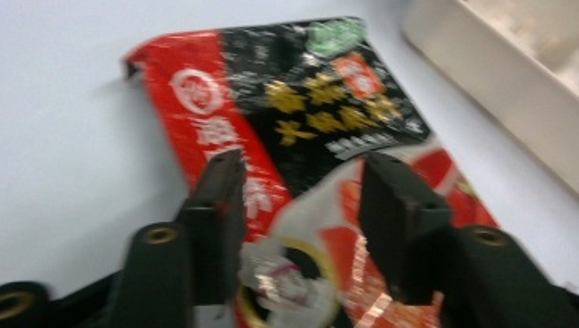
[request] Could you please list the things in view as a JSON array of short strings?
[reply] ["red and black packet", "white container", "black gripper fingers", "white surface"]
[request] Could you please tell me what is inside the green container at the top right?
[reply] The container is white, not green.
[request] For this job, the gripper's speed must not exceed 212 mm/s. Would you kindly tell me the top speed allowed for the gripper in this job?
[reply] The gripper's top allowed speed is 212 mm/s.
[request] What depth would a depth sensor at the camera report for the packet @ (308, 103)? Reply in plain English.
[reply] 7.3 inches or so.
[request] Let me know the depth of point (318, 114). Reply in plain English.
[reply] 7.2 inches, roughly.
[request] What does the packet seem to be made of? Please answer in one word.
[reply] Plastic
